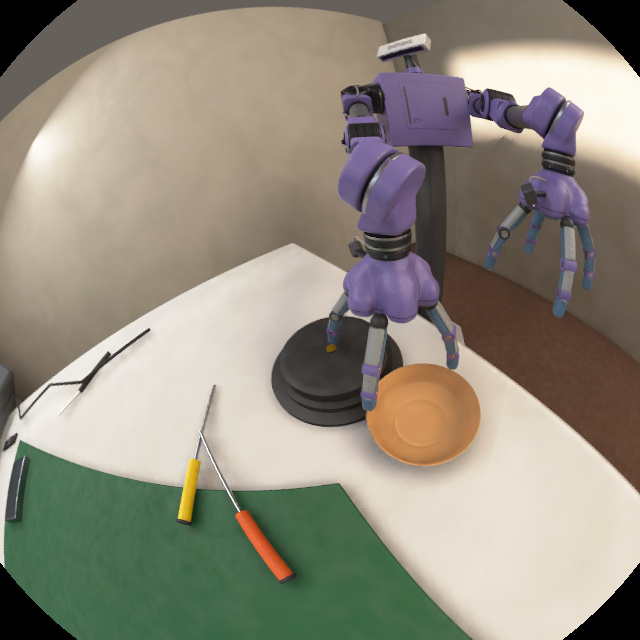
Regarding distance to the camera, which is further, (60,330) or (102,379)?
(60,330)

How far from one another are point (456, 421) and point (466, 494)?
0.411 feet

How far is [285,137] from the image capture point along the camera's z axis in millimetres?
1421

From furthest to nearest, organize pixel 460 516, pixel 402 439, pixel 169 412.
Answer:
pixel 169 412
pixel 402 439
pixel 460 516

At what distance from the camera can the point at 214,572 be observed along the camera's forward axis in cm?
19.0

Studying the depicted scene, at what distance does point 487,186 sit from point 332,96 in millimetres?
1472

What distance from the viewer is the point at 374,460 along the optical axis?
33.1 centimetres

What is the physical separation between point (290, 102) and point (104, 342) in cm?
196.2

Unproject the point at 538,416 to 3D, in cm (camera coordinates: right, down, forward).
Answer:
(39.6, 17.5, 28.6)

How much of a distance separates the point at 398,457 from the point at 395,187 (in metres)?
0.334

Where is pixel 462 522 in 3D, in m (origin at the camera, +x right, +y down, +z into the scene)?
(0.201, 0.285, 0.213)

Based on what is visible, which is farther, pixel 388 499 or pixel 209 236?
pixel 209 236

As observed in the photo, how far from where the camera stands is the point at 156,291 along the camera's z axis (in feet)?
4.967

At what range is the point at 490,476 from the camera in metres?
0.250

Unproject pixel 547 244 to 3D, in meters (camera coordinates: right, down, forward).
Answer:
(1.752, -0.581, 1.210)

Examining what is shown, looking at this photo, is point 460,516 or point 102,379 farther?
point 102,379

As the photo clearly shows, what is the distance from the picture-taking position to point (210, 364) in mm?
586

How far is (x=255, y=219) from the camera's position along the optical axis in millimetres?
1653

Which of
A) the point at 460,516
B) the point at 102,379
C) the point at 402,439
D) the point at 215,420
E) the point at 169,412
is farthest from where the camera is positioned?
the point at 102,379

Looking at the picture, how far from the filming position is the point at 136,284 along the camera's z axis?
4.609 feet

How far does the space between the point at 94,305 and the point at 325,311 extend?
1827 mm

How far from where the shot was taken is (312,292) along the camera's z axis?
75.2 cm

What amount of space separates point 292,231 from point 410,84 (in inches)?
56.61
